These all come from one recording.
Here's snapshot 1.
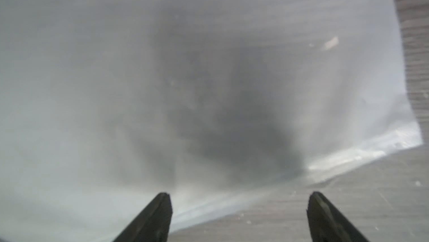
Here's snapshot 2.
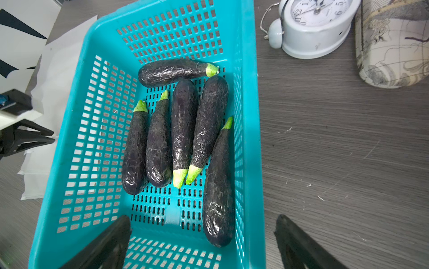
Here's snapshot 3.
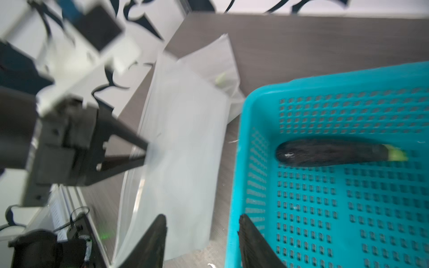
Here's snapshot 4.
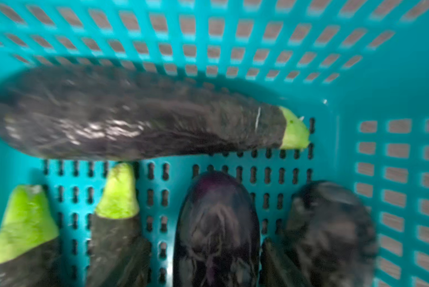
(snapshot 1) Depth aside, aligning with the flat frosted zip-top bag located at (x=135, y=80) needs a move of 46mm to the left and 55mm up.
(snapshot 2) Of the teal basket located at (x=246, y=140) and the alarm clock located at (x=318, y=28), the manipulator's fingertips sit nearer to the teal basket.
